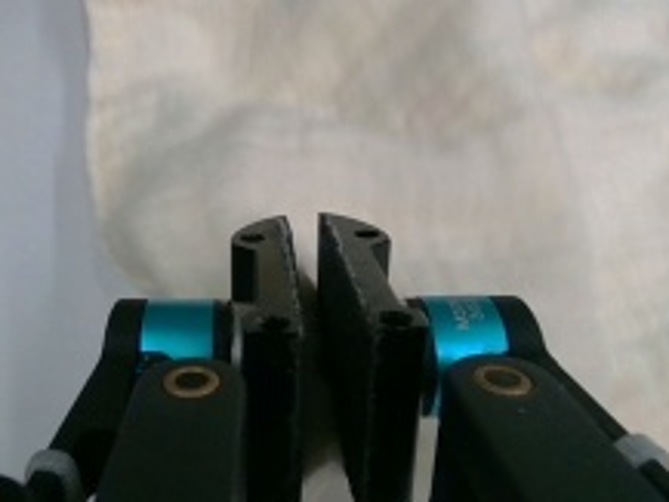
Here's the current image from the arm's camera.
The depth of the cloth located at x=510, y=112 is 189 millimetres.
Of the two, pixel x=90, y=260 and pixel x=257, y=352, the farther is pixel x=90, y=260.
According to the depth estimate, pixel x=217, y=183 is 160 millimetres from the camera.
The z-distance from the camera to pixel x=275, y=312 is 82 millimetres.
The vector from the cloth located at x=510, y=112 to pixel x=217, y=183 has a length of 83 millimetres.
